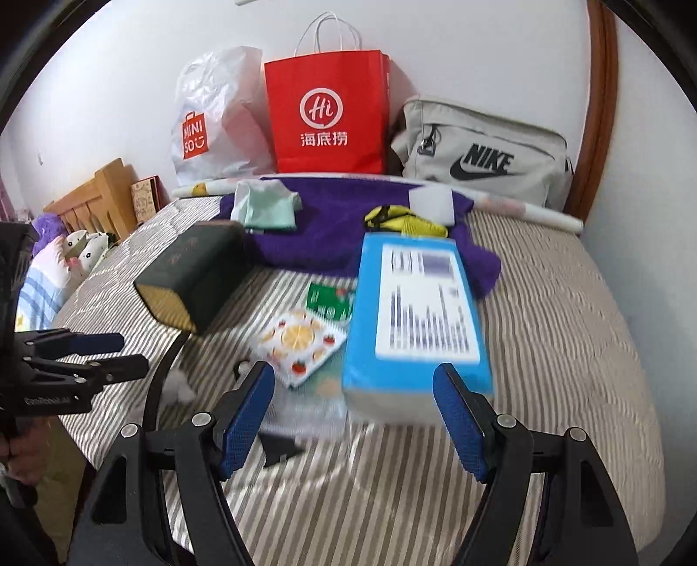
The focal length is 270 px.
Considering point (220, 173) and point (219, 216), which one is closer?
point (219, 216)

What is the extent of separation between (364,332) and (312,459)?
95mm

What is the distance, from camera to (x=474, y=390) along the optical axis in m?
0.13

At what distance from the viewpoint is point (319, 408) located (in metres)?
0.18

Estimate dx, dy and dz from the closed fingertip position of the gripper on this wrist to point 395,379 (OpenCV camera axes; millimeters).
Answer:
(21, 8, 8)

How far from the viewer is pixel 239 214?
0.32 meters

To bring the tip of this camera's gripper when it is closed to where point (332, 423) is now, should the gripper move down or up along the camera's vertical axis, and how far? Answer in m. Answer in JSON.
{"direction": "down", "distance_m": 0.055}

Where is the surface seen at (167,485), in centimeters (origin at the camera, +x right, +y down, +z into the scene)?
(-14.1, 14.3, 12.7)

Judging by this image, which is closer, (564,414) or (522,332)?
(564,414)

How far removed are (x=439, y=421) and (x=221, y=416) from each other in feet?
0.47

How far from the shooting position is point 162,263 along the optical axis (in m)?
0.22

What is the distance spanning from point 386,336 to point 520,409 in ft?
0.44

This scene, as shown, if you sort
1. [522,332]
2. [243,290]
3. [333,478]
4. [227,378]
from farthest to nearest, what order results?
[243,290], [522,332], [227,378], [333,478]

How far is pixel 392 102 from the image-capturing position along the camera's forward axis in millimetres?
463

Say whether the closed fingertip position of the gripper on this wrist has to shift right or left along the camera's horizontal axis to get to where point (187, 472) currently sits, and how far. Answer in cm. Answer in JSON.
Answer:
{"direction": "left", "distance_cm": 4.4}

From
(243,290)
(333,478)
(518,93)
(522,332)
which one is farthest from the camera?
(518,93)

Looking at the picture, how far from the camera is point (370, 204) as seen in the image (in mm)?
411

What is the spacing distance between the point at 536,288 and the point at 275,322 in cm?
30.1

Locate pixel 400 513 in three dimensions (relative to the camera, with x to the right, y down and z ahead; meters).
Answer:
(0.030, 0.139, 0.128)

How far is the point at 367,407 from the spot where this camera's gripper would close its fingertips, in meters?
0.04

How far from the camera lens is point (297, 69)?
0.36 m

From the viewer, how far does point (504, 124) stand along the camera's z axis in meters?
0.36

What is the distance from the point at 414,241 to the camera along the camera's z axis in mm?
233

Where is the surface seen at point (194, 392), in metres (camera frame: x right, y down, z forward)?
(-0.136, 0.082, 0.188)

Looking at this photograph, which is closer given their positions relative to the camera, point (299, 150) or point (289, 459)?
point (289, 459)

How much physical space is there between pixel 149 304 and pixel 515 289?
1.335 feet

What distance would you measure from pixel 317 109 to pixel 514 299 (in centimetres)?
45.8
